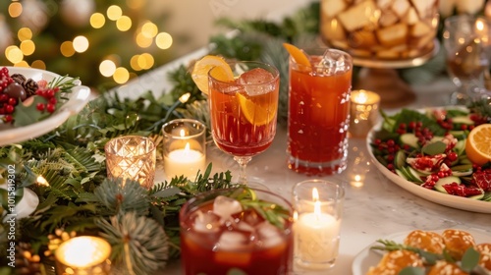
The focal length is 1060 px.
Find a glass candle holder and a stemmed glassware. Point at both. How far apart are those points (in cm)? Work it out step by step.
Glass candle holder: at (317, 223), depth ≈ 102.9 cm
Stemmed glassware: at (244, 110), depth ≈ 111.0 cm
Difference across the image ≈ 13.3 cm
Depth difference = 111.0 - 102.9 = 8.1 cm
Total distance = √(difference across the image² + depth difference²) = √(13.3² + 8.1²) = 15.6 cm
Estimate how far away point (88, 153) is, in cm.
116.8
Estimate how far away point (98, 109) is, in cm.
126.1
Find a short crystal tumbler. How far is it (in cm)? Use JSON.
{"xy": [319, 112], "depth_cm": 119.7}
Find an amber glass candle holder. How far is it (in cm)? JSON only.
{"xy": [132, 159], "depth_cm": 110.4}
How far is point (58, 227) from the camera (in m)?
1.043
